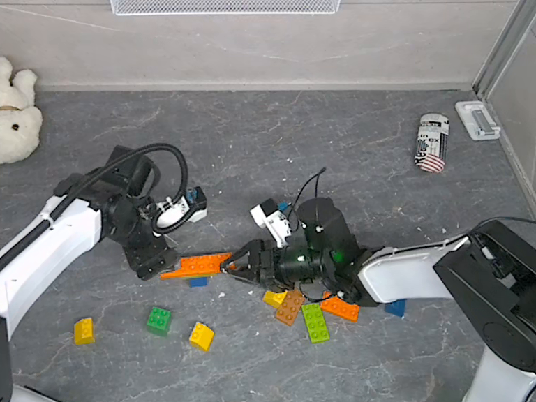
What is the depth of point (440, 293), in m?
0.580
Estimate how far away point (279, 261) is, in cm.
81.3
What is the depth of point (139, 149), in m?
0.657
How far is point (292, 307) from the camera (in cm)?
88.3
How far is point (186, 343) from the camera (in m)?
0.846
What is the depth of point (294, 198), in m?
1.040
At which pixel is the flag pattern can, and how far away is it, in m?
(432, 126), 1.111 m
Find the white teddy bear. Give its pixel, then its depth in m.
(8, 118), 1.053 m
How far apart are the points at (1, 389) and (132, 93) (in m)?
0.842
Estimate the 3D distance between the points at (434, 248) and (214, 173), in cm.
55.0
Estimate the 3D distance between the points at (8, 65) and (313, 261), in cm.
77.8
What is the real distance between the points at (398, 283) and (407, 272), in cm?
3.4
